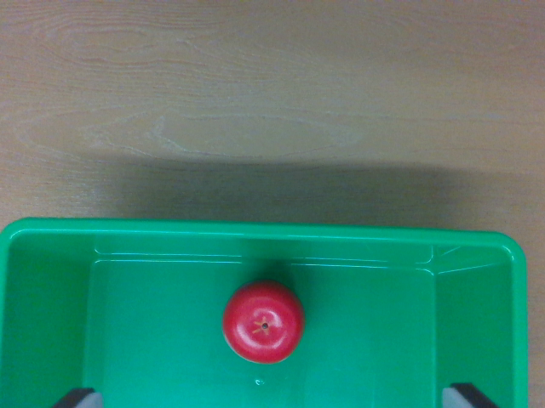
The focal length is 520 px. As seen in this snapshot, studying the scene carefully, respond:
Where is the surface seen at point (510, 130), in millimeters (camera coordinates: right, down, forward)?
(240, -82, 539)

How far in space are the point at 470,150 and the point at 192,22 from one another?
317mm

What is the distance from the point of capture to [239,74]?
21.30 inches

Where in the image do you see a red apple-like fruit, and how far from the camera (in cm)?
[263, 321], 45.0 cm

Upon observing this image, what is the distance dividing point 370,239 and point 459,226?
174mm

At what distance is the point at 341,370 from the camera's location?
51.4 centimetres

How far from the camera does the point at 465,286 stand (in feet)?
1.529

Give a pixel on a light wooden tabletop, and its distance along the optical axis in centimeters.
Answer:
[256,93], 54.0 centimeters

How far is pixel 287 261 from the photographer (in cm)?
52.2

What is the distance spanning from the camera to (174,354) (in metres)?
0.514

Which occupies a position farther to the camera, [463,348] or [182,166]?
[182,166]

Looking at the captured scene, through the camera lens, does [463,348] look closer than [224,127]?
Yes

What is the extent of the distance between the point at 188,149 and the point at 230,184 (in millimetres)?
56

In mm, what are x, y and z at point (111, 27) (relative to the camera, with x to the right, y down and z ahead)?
(-170, -190, 545)

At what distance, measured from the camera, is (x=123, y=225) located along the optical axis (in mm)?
398

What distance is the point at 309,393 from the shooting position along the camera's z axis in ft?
1.680

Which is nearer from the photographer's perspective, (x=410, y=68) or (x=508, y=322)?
(x=508, y=322)

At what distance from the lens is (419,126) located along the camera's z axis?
1.765 feet

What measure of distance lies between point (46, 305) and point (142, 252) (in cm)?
10.0

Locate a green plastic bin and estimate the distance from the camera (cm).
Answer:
[256,229], 40.0 cm
